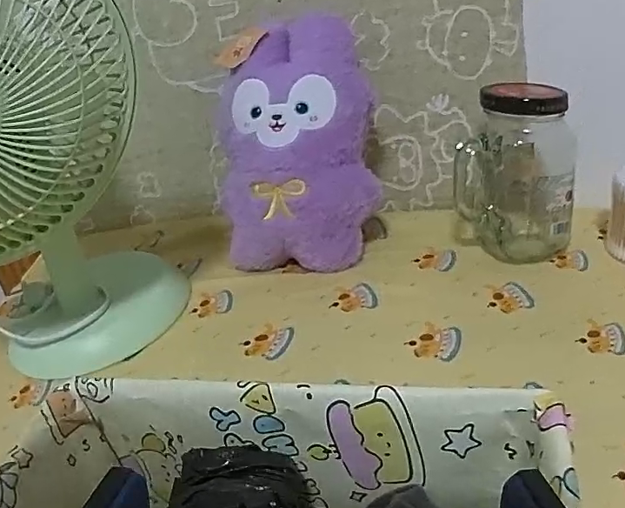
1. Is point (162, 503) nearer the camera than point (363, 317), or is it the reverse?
point (162, 503)
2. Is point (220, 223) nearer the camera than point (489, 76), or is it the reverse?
point (489, 76)
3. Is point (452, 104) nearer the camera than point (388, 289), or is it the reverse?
point (388, 289)
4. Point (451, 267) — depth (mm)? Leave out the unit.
434
